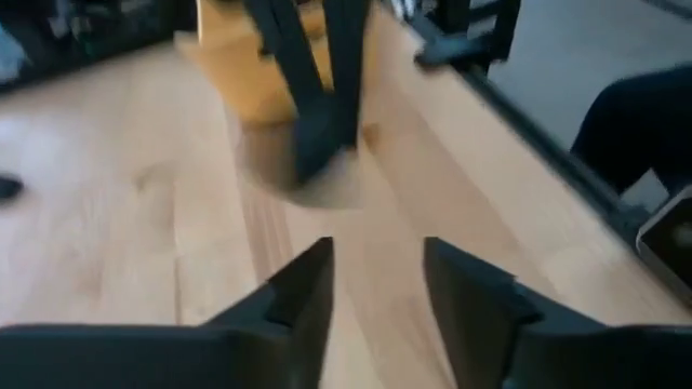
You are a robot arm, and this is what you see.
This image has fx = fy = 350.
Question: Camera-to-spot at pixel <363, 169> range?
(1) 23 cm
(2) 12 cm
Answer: (1) 23 cm

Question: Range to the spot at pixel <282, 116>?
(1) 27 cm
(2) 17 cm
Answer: (1) 27 cm

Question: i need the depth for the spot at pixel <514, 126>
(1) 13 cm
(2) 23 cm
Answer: (2) 23 cm

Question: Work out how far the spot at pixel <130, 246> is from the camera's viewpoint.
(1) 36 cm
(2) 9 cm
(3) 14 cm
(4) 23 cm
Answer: (4) 23 cm

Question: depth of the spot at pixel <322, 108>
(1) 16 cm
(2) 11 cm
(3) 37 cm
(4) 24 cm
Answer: (2) 11 cm

